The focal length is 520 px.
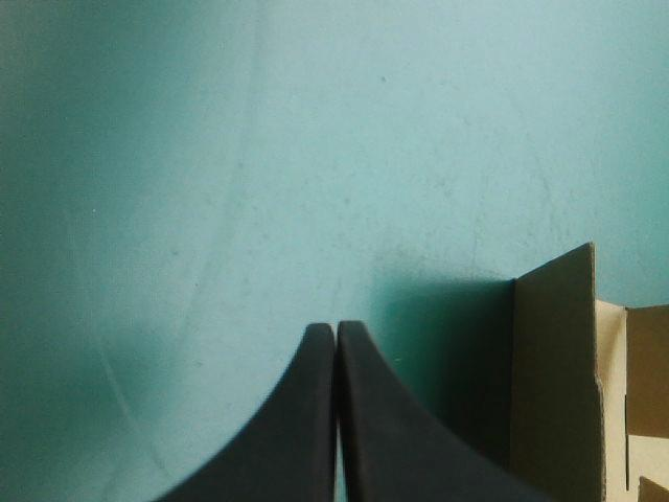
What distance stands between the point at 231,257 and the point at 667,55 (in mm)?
489

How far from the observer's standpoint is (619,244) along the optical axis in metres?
0.412

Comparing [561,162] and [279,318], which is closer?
[279,318]

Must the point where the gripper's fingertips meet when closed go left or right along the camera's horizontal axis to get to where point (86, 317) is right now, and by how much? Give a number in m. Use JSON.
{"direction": "left", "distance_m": 0.106}

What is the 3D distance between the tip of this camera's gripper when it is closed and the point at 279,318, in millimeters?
147

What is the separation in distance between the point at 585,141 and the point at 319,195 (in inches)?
9.97

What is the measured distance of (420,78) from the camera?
1.140 feet

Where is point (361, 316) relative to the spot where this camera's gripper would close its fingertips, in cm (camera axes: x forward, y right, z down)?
(16.6, 1.6, 1.9)

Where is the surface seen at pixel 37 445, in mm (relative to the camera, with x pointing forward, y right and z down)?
(205, -115, 86)

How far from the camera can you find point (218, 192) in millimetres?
263

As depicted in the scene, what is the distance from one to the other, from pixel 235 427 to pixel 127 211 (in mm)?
112

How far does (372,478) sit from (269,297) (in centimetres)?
20.4

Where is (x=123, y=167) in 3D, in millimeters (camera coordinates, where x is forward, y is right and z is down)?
(243, -96, -27)

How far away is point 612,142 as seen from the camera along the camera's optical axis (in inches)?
17.17

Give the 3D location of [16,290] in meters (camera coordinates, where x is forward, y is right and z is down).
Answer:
(0.213, -0.128, 0.026)

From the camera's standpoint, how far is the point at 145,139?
0.823 feet

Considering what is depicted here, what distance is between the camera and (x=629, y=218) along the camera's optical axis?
0.426 meters

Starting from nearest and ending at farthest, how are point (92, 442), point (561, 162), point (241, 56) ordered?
point (92, 442)
point (241, 56)
point (561, 162)

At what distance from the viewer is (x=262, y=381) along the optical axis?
253 mm

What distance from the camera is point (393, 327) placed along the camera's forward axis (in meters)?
0.295

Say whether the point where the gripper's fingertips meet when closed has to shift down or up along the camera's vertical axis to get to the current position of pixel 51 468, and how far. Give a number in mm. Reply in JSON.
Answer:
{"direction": "down", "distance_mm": 64}

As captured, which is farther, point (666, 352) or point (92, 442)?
point (666, 352)

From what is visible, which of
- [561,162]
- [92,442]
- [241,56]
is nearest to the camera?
[92,442]

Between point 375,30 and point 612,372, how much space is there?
28.4 cm

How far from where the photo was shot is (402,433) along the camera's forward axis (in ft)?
0.241

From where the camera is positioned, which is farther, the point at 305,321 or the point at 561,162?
the point at 561,162

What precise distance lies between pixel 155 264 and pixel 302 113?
0.390ft
